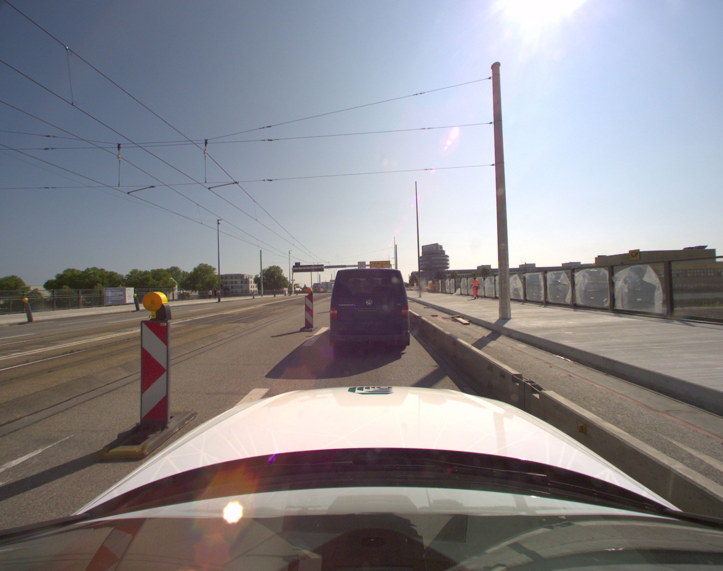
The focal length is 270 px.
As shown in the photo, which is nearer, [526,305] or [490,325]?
[490,325]

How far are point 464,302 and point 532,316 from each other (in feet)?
24.7

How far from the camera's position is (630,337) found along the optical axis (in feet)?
20.5

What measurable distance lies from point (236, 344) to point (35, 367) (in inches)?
134

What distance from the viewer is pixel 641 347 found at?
211 inches

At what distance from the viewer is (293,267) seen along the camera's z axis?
78.8 meters

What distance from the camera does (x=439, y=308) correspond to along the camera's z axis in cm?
1693

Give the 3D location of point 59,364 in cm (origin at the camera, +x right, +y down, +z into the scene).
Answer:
(-559, 145, 493)

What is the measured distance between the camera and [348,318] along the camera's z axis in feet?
19.3

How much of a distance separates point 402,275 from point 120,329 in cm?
1004

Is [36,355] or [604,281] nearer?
[36,355]

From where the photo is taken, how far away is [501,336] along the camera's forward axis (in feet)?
26.8

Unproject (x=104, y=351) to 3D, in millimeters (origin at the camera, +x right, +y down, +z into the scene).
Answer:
(-5819, 1472, 6007)

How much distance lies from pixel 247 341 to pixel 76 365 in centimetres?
324

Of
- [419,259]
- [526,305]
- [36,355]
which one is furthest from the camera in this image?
[419,259]

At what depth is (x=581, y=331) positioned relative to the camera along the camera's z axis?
7.10 meters

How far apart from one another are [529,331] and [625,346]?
2.25m

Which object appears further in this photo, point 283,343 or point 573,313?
point 573,313

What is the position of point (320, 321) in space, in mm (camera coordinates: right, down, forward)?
(-1989, 1580, 11571)

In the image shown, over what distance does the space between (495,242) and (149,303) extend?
4010 centimetres

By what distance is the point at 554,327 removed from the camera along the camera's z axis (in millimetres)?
7936

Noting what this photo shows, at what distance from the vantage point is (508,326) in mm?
8629

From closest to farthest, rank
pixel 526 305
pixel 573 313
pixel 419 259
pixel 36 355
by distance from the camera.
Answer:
1. pixel 36 355
2. pixel 573 313
3. pixel 526 305
4. pixel 419 259
